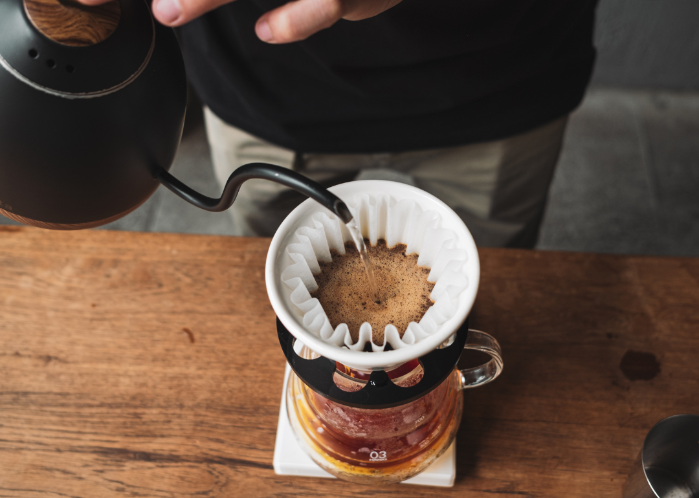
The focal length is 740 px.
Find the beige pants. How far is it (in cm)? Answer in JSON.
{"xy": [444, 174], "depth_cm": 76.3}
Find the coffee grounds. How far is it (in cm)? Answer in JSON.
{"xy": [357, 290], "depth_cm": 44.0}
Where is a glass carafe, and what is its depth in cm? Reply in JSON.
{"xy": [384, 427], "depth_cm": 47.4}
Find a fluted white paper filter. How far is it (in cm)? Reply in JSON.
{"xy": [375, 229], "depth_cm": 46.0}
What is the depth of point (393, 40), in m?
0.591
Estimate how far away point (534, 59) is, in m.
0.629
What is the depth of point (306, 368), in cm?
44.1
